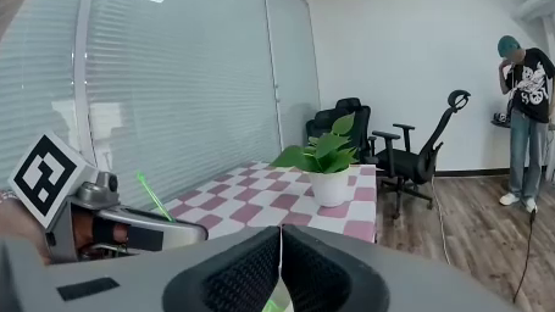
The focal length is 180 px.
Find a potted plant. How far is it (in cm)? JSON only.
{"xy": [327, 187], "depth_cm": 41.5}
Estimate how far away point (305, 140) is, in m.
1.778
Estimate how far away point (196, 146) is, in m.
0.721
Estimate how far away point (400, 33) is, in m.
1.852
